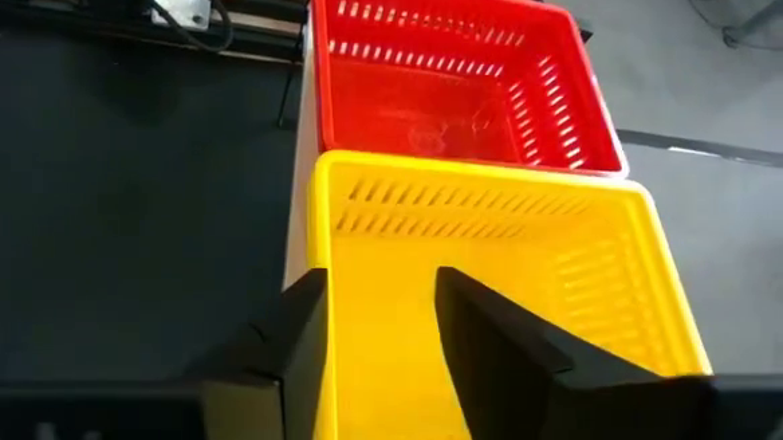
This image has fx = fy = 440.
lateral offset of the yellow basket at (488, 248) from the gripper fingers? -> right: 2.4 in
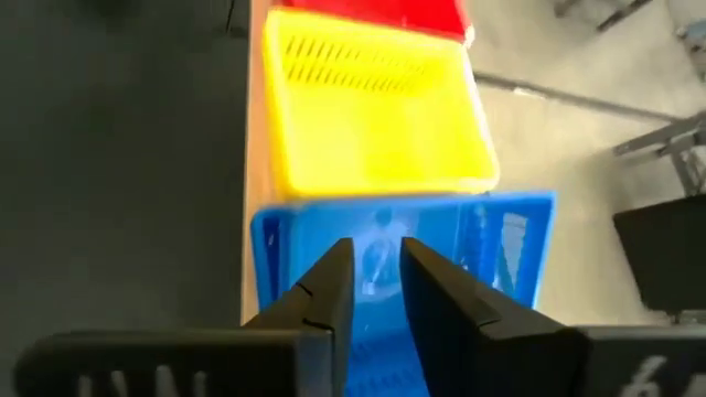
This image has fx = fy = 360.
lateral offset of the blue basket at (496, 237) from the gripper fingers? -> right: 3.3 in
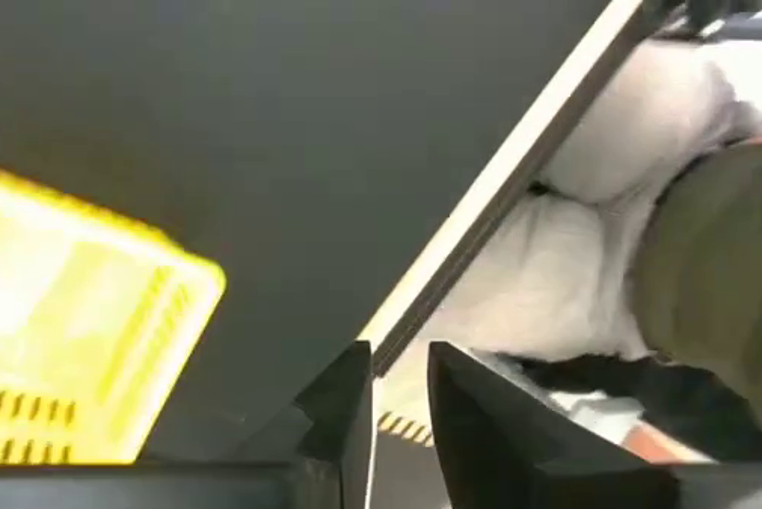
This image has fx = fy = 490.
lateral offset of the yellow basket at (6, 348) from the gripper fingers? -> left: 6.6 in
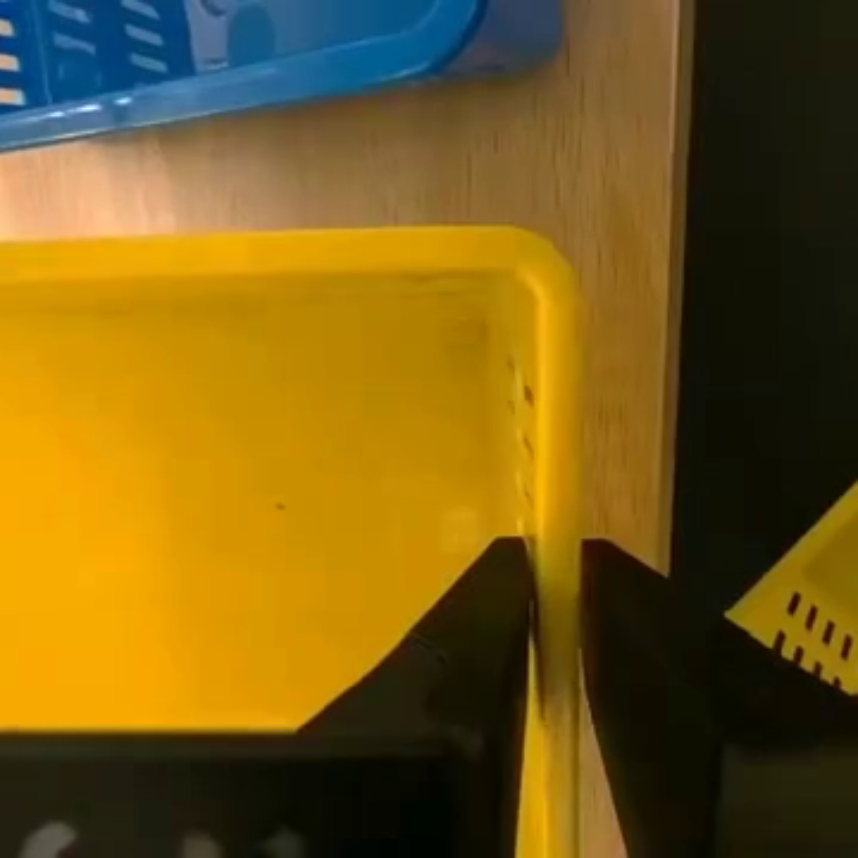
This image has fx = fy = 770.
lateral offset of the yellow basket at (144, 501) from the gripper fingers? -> left: 3.3 in
